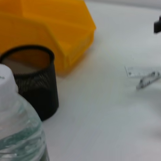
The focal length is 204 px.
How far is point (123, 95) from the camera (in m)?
0.382
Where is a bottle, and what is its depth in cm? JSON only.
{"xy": [5, 127], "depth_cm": 17.6}
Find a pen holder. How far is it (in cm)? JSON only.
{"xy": [39, 87], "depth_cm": 29.6}
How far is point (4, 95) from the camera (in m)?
0.170
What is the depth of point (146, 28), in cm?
59.7
